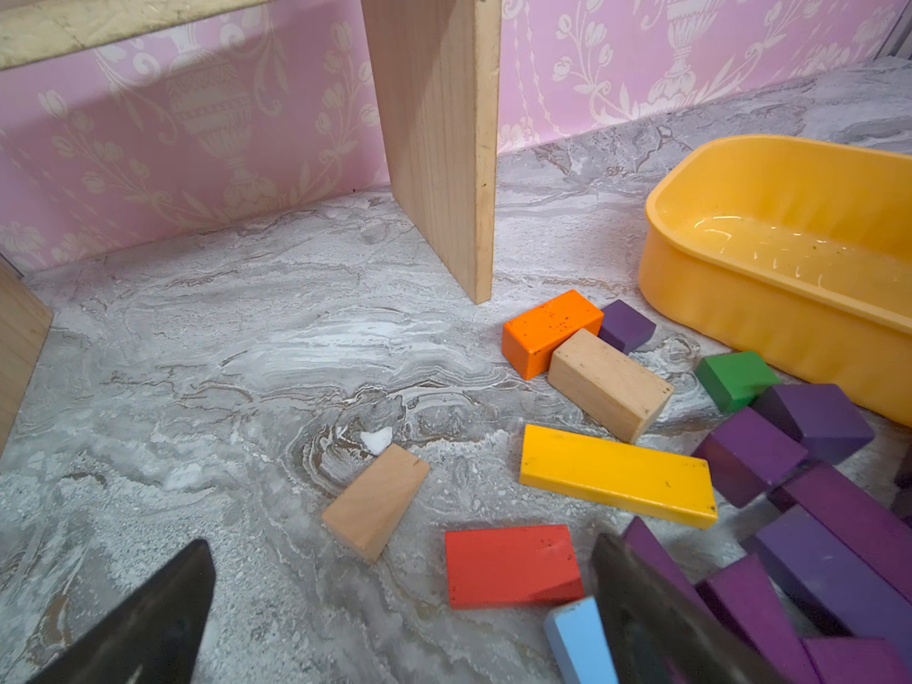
Input: quick one: wrist camera frame, up or down for the fingers to point at the red block located at x=512, y=566
Answer in a sentence.
Output: It has to go down to point at the red block located at x=512, y=566.
Input: do i go right to grab the brick located at x=751, y=454? Reply YES or NO.
Output: YES
Input: How far ahead of the fingertips is the brick located at x=751, y=454, measured along the gripper's pointing direction in cm? Tell me briefly.
Output: Roughly 7.7 centimeters ahead of the tips.
Input: Am I, at my fingertips, closer than 8.8 centimeters to the yellow block located at x=641, y=480? Reply YES or NO.
Output: NO
Input: Work out how much the end effector should move sideways and vertically to point at the blue block located at x=573, y=623. I need it in cm. Answer in a sentence.
Output: Shift 6.7 centimeters to the right and 7.5 centimeters down.
Input: How far forward along the approach axis does the blue block located at x=573, y=623 sit relative to the gripper's fingertips in cm? Tell me briefly.
Output: 2.5 centimeters along the approach axis.
